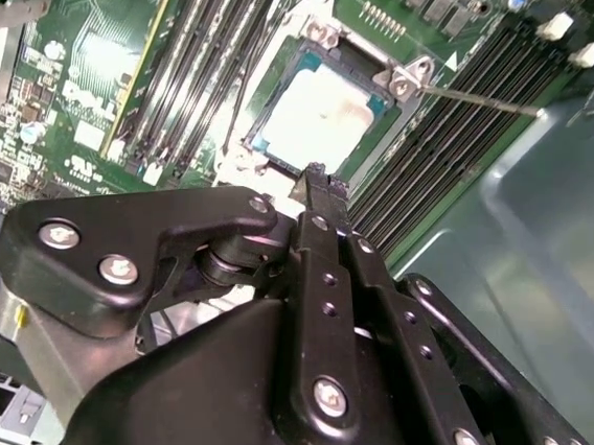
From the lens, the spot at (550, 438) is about 0.083 meters away.
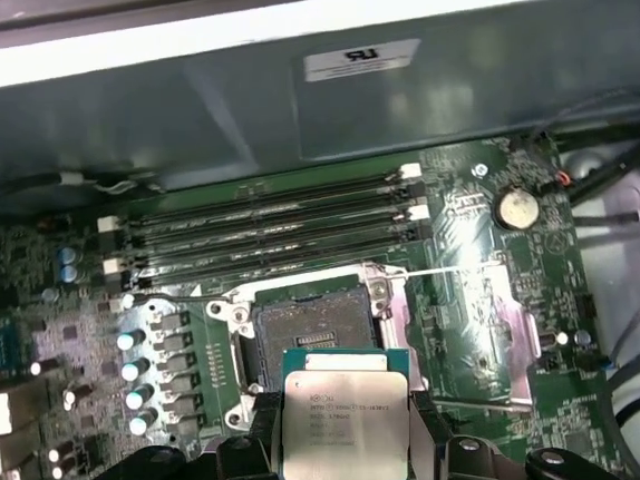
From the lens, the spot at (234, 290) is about 0.223 meters away.
